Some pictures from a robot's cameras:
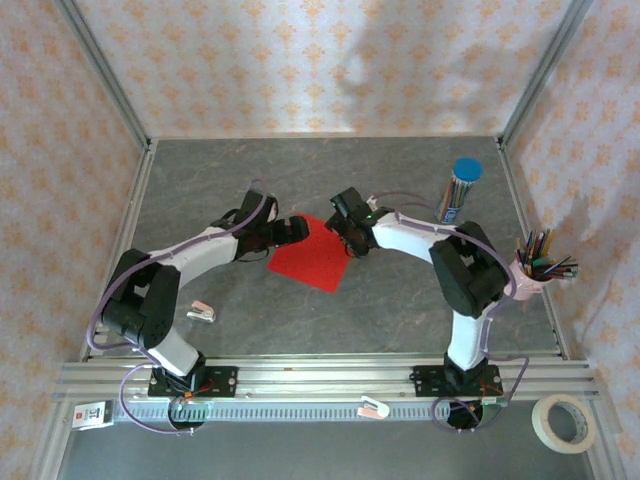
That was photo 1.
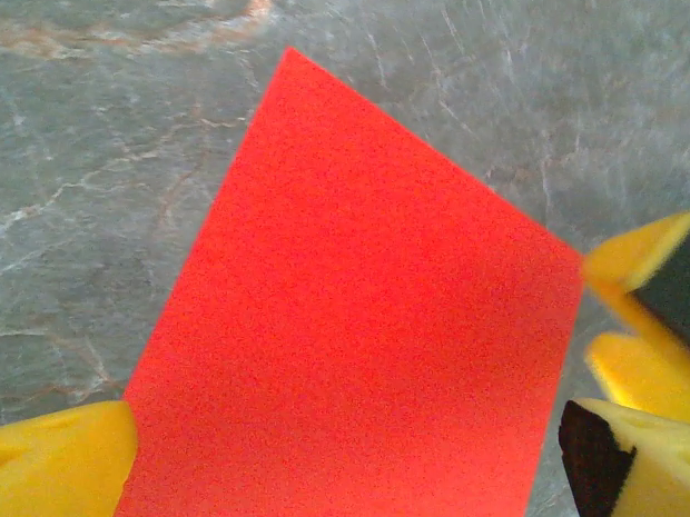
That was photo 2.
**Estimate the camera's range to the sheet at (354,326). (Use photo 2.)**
6.8 in

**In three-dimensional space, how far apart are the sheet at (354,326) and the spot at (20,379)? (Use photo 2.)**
4.3 in

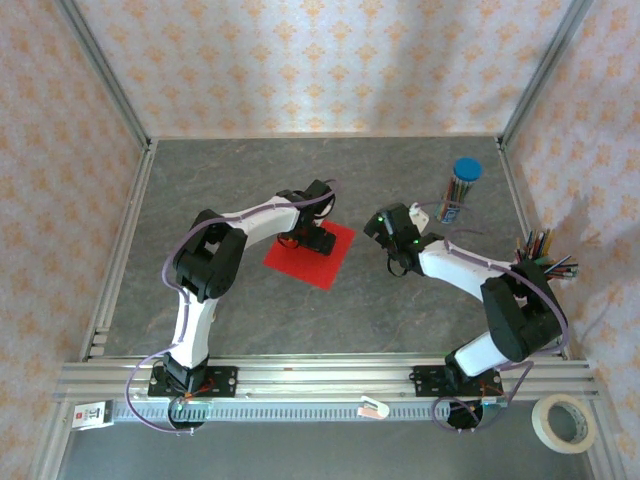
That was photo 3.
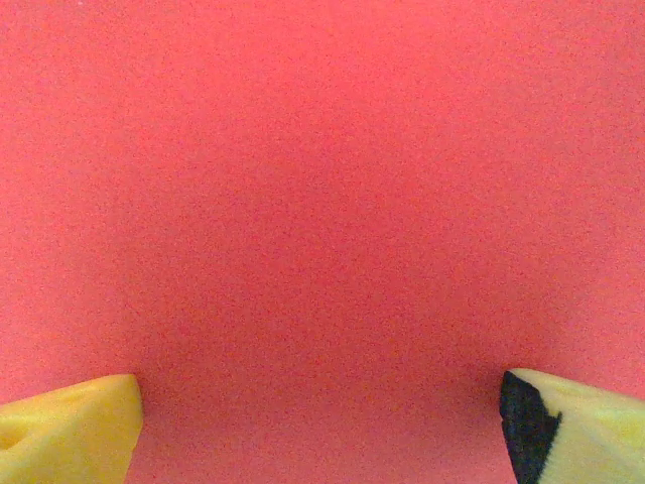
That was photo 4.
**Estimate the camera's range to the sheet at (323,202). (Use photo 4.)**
3.2 in

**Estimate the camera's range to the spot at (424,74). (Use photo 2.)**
7.6 in

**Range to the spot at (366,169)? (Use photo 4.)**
3.2 in

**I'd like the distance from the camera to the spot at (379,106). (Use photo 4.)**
3.1 in

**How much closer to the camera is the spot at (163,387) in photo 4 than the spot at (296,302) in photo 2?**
2.7 in

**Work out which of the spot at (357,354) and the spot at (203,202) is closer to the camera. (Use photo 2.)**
the spot at (203,202)

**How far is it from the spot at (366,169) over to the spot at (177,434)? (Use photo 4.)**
3.0 in

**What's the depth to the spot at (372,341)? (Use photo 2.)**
7.0 in

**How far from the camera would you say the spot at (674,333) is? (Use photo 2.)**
4.7 in

